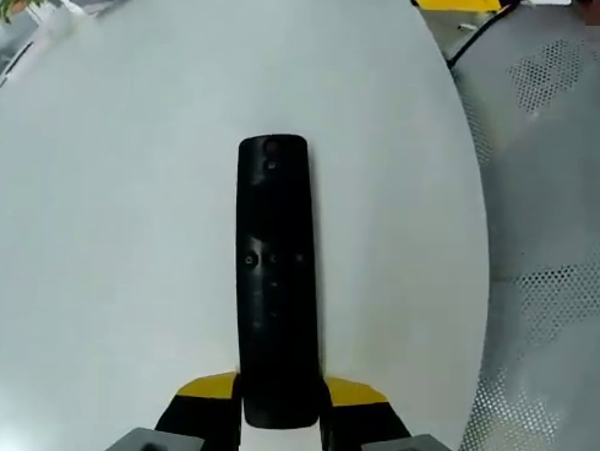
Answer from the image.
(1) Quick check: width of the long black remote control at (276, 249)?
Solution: Looks like 1.4 inches.
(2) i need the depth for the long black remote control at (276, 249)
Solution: About 4.5 inches from the camera.
